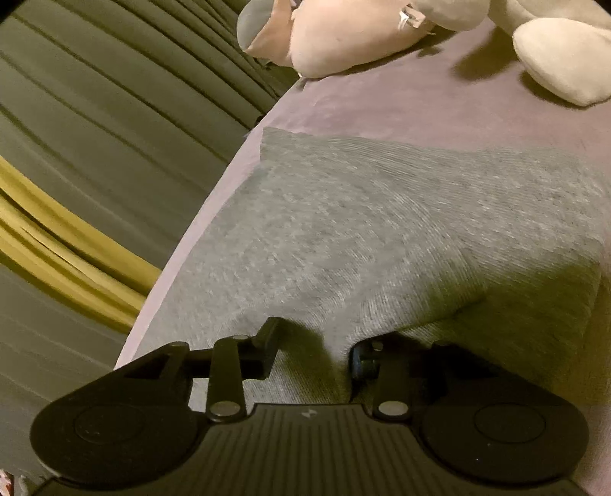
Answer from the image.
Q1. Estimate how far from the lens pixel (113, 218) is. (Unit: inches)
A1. Roughly 40.2 inches.

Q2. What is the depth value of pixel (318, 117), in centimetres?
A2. Roughly 28.3 centimetres.

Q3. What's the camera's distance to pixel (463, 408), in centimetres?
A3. Roughly 5.2 centimetres.

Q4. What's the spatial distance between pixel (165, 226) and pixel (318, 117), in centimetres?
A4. Roughly 112.3 centimetres.

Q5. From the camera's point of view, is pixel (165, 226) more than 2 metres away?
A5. No.

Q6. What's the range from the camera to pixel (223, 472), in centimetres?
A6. Roughly 3.9 centimetres.

